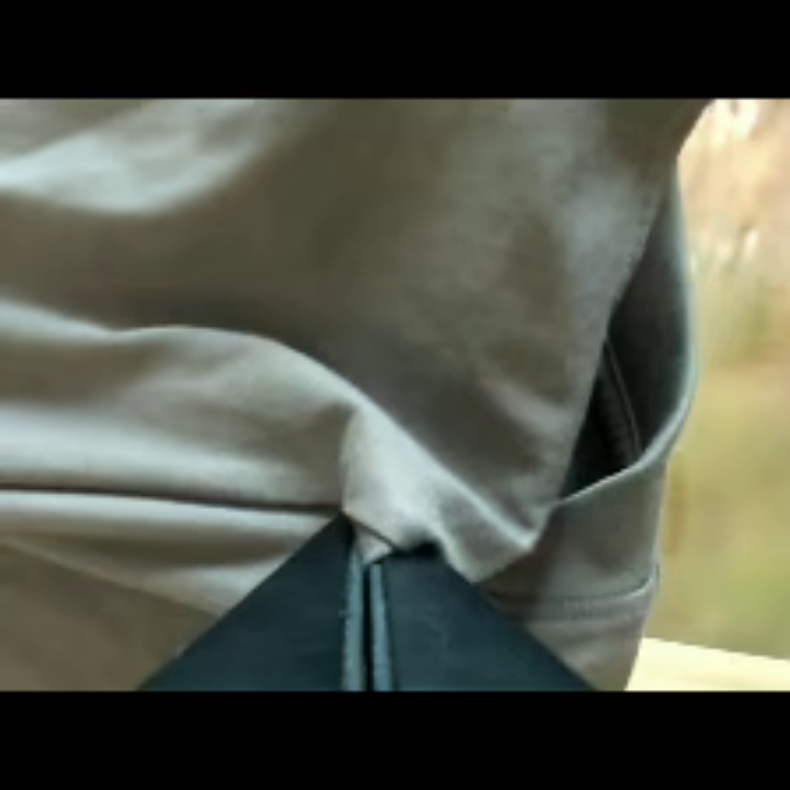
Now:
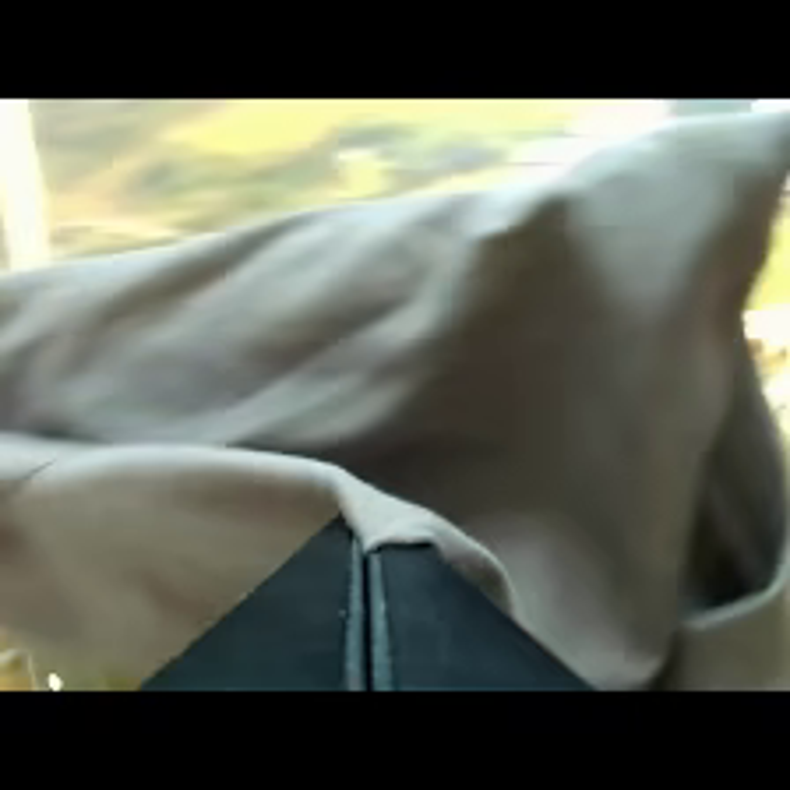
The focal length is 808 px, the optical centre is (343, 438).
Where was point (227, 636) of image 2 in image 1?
on the gripper
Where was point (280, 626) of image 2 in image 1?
on the gripper
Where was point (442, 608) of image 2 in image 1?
on the gripper
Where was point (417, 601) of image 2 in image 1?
on the gripper
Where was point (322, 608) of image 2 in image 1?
on the gripper
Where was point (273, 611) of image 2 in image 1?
on the gripper
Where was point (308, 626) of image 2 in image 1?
on the gripper
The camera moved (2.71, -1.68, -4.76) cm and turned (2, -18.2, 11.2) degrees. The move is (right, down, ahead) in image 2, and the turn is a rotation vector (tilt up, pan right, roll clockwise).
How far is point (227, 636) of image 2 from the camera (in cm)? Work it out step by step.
Same point in image 1: it moves with the camera, so can't triangulate
Depth ≈ 10.9 cm
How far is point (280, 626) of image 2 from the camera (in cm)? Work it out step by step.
Same point in image 1: it moves with the camera, so can't triangulate
Depth ≈ 11.2 cm
